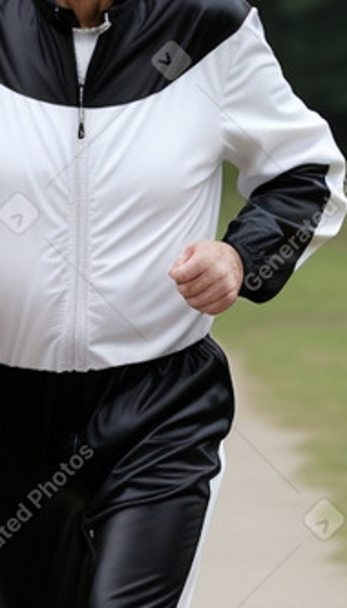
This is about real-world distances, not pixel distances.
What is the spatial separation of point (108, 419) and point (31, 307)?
0.79 feet

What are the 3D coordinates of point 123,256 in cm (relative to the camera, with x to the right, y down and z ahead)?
(-9, -8, 845)

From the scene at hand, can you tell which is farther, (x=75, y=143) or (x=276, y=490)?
(x=276, y=490)

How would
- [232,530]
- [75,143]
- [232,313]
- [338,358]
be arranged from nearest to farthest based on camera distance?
1. [75,143]
2. [232,530]
3. [338,358]
4. [232,313]

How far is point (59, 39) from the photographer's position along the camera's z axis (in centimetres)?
862

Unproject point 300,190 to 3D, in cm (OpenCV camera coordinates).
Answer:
(23, -21, 892)

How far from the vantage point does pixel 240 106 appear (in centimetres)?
877

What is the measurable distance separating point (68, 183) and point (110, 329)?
270 mm

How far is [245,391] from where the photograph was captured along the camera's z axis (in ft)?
119

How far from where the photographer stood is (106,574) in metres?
8.43

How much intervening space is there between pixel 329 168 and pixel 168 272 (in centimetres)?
71

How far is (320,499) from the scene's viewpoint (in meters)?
24.3

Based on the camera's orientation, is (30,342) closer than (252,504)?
Yes

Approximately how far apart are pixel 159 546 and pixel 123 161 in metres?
0.67

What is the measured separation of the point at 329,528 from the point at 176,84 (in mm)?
13778

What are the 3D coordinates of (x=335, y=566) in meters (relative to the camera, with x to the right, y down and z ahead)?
(0.67, 1.08, 20.22)

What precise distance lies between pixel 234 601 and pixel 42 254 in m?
9.80

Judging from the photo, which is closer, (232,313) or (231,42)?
(231,42)

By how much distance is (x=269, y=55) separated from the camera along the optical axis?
29.3 feet

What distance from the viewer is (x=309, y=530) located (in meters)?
22.0

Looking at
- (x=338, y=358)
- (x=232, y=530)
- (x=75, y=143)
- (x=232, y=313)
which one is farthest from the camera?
(x=232, y=313)

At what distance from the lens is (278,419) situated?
106ft

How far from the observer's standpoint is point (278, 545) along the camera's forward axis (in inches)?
826
